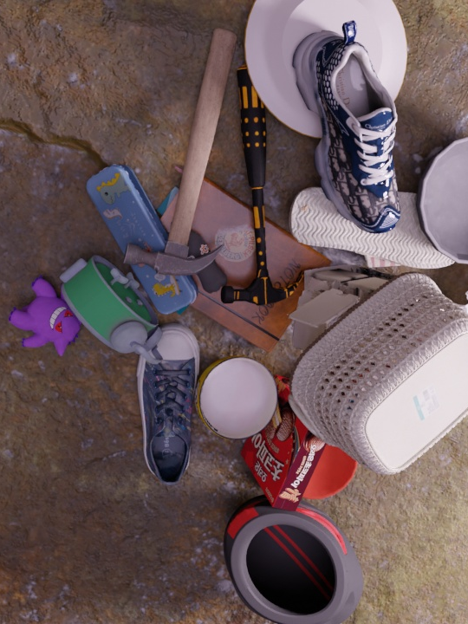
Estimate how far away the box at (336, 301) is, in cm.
107.1
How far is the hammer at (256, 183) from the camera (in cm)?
107.5
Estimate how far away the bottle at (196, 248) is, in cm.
107.8
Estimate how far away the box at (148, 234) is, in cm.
105.6
